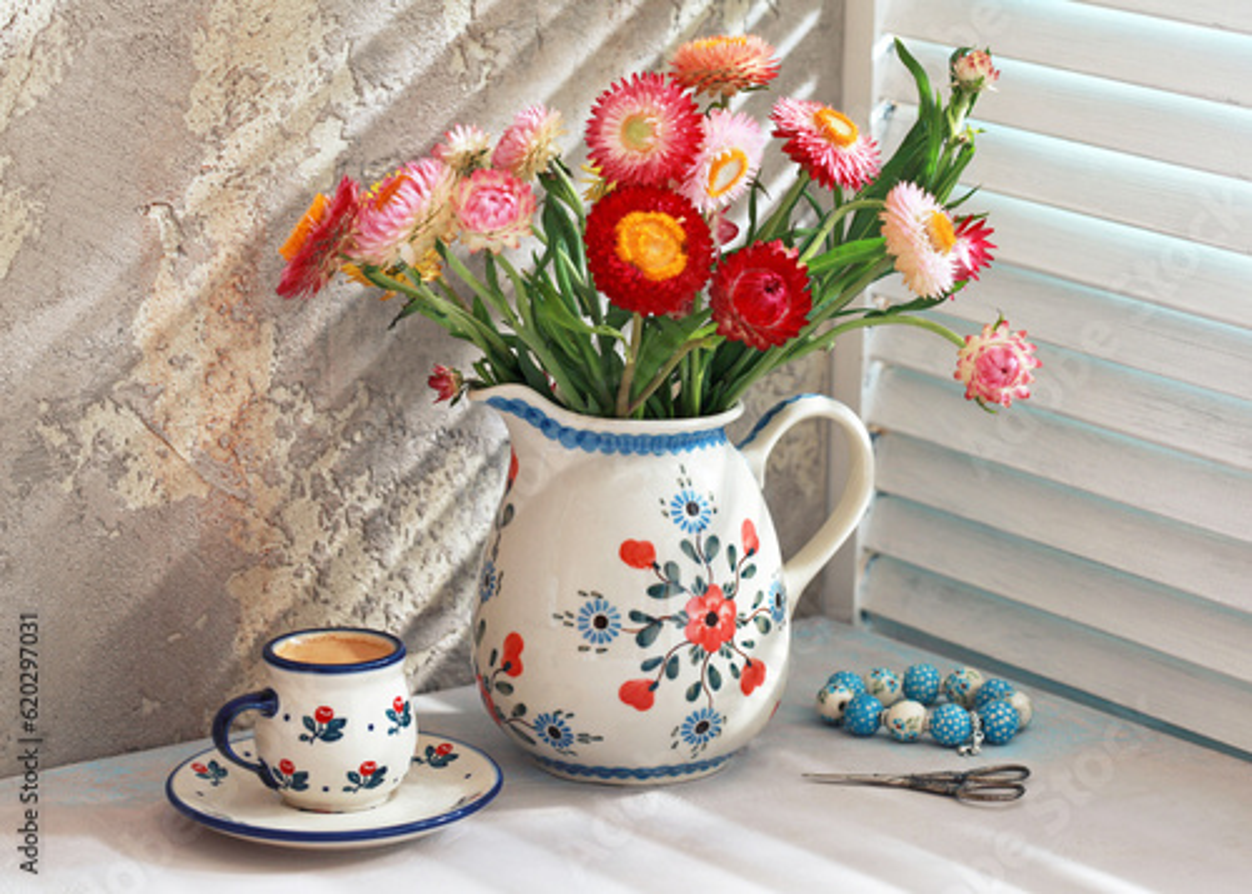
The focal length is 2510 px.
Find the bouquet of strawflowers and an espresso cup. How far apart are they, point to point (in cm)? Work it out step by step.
Bouquet of strawflowers: pixel (669, 239), depth ~ 103.3 cm
Espresso cup: pixel (329, 719), depth ~ 104.4 cm
Difference across the image ~ 24.4 cm
Depth difference = 104.4 - 103.3 = 1.1 cm
Distance = sqrt(difference across the image**2 + depth difference**2) = sqrt(24.4**2 + 1.1**2) = 24.4 cm
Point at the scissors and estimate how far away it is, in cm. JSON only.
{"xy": [947, 782], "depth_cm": 112.9}
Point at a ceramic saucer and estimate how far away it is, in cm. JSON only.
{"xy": [389, 822], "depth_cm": 105.3}
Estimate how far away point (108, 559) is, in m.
1.126
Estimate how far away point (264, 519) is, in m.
1.173
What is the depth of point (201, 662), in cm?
116.5
